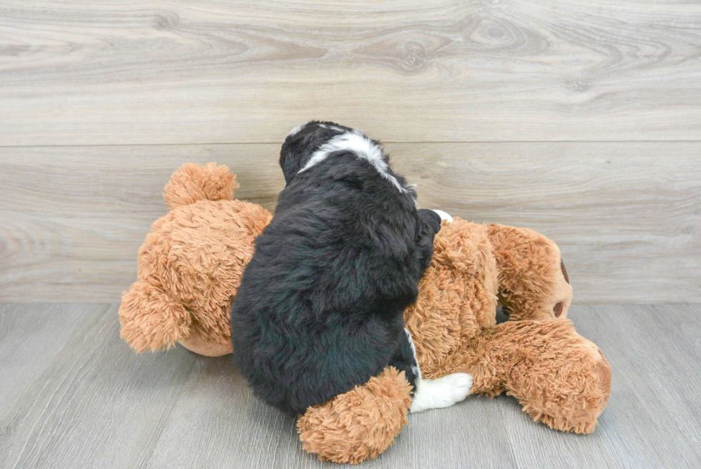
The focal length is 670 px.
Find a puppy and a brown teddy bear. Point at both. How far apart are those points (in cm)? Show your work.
Puppy: at (336, 278), depth ≈ 61.1 cm
Brown teddy bear: at (434, 321), depth ≈ 69.5 cm
Gap in the image plane ≈ 11.2 cm
Depth gap = 69.5 - 61.1 = 8.4 cm
Total distance = sqrt(gap in the image plane^2 + depth gap^2) = sqrt(11.2^2 + 8.4^2) = 14.0 cm
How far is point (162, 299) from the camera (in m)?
0.69
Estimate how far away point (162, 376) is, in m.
0.77
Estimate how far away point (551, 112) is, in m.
0.80
